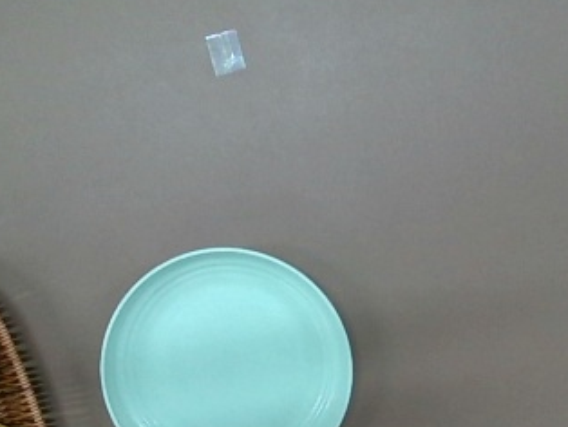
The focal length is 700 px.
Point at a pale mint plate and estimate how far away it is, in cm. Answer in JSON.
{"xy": [228, 370], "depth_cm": 57.1}
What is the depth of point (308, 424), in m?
0.571
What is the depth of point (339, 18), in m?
0.525
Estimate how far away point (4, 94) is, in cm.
53.4
